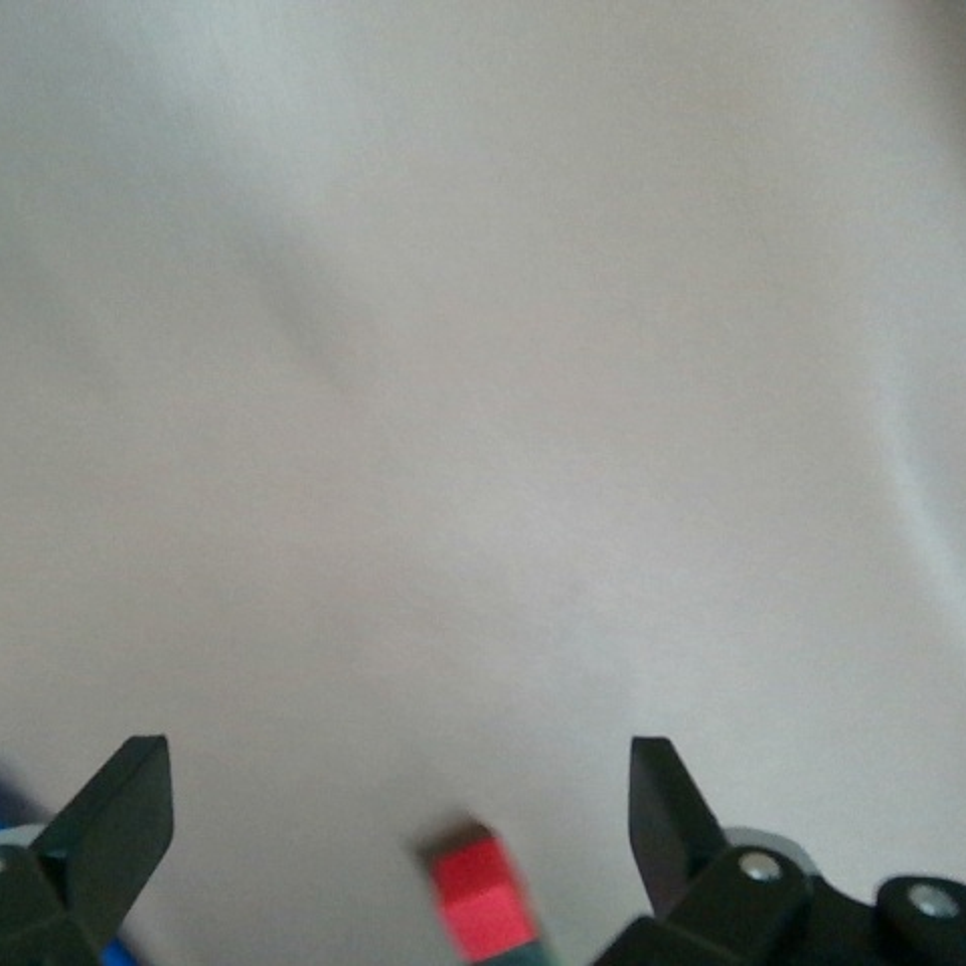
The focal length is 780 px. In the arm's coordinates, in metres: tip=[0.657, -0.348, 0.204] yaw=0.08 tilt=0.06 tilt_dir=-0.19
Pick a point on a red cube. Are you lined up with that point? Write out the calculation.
Red cube: at (475, 898)
Where the gripper would land: (402, 584)
Gap right in the image ≈ 0.030 m
Gap up in the image ≈ -0.145 m
Image right, in the arm's axes = (cos(yaw), sin(yaw)) = (cos(0.08), sin(0.08)) = (0.997, 0.080)
Image up, in the arm's axes = (-sin(yaw), cos(yaw)) = (-0.080, 0.997)
Move = gap right × image right + gap up × image up = 0.030 × (0.997, 0.080) + (-0.145) × (-0.080, 0.997) = (0.042, -0.142) m
Target = tip + move = (0.657, -0.348) + (0.042, -0.142) = (0.699, -0.490) m
Distance to move = √(0.042² + (-0.142)²) = 0.148 m
Lined up (within 0.02 m)? 0.148 ≥ 0.02, so no
